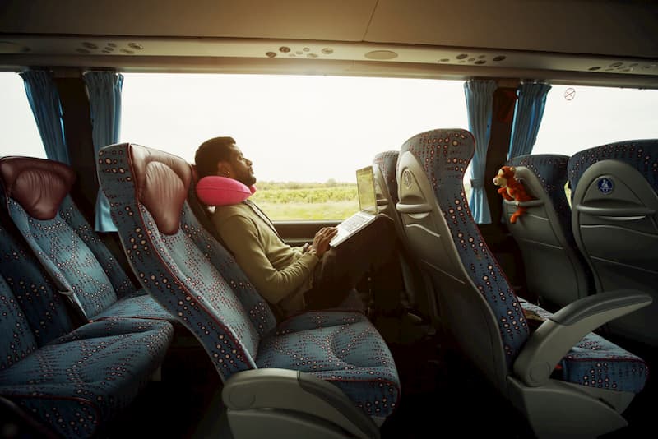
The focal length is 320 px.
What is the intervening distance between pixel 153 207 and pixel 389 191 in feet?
3.76

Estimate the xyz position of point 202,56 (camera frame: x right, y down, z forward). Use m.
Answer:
(-1.15, -1.49, 2.95)

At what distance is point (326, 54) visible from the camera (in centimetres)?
288

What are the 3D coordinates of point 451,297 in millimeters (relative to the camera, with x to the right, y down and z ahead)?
(530, 335, 1395)

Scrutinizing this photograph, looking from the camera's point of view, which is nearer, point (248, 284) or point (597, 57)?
point (248, 284)

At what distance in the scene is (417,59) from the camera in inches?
118

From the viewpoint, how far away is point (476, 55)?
2.91 meters

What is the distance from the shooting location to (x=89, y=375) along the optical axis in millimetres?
1221

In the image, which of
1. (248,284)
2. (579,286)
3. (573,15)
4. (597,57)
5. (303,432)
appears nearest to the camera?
(303,432)

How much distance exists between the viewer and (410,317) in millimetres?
2252

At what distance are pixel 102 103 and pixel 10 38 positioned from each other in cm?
69

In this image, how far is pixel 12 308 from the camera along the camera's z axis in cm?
144

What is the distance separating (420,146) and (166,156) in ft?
2.96

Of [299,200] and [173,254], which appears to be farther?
[299,200]

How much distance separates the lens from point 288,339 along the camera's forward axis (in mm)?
1324

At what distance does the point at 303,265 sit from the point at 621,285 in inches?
70.2

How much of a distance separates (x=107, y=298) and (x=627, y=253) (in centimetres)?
301

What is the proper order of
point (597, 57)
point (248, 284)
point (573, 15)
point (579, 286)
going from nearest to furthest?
point (248, 284), point (579, 286), point (573, 15), point (597, 57)

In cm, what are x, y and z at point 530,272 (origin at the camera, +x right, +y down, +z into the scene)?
(157, 42, 253)

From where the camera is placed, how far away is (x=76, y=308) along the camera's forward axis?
1.74 m

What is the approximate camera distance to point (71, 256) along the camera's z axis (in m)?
2.02

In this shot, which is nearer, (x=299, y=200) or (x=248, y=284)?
(x=248, y=284)

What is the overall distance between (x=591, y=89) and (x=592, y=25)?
133 centimetres
